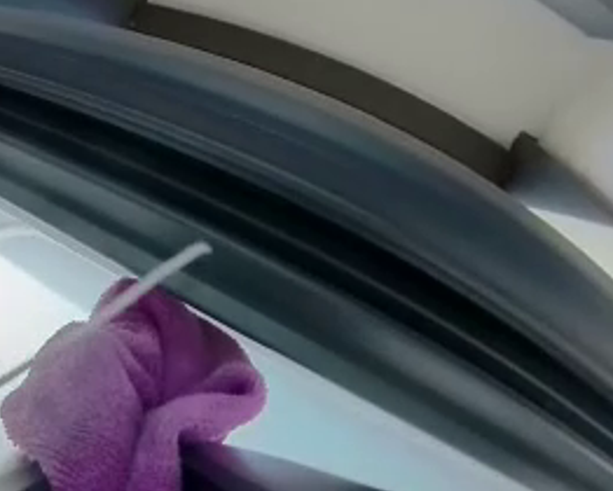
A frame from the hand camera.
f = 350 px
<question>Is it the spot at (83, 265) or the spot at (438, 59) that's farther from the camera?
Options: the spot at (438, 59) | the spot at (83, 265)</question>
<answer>the spot at (438, 59)</answer>
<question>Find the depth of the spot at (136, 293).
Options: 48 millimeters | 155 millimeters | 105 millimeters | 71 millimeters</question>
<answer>105 millimeters</answer>
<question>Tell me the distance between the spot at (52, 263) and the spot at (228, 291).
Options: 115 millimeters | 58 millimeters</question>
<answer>115 millimeters</answer>
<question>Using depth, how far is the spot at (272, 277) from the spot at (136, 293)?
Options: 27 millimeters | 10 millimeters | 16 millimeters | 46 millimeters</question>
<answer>46 millimeters</answer>
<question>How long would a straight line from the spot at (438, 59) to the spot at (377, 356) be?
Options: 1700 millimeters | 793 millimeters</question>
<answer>793 millimeters</answer>
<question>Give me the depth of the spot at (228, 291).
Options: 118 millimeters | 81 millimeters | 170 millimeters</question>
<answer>118 millimeters</answer>
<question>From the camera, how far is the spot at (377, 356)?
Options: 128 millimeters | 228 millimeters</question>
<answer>128 millimeters</answer>
